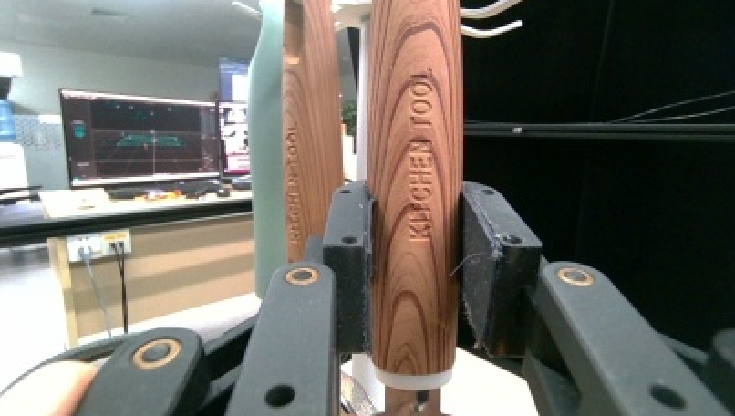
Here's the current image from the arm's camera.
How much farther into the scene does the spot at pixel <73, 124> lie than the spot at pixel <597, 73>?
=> Roughly 411 millimeters
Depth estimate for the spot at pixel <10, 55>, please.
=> Roughly 3665 millimeters
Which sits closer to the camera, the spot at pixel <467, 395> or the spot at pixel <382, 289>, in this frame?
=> The spot at pixel <382, 289>
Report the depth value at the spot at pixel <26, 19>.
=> Roughly 3698 millimeters
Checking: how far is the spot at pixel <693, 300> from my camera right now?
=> Roughly 966 millimeters
